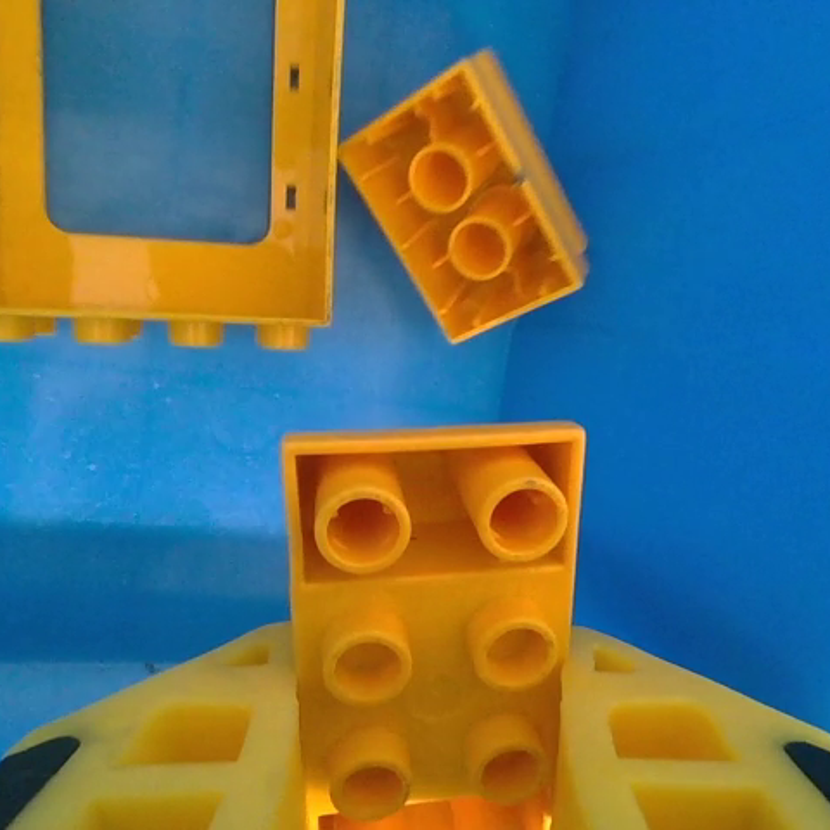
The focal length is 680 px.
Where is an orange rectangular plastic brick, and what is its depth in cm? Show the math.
Pixel: (453, 177)
Endpoints: (412, 96), (523, 313)
Apparent size = √((523 − 412)² + (313 − 96)²) = 244 px
Physical size ≈ 4.7 cm
Depth = focal length × physical size ÷ apparent size = 680 × 4.7 ÷ 244 = 13.1 cm
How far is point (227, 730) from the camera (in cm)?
6.7
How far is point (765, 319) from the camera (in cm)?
10.0
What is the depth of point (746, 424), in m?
0.10
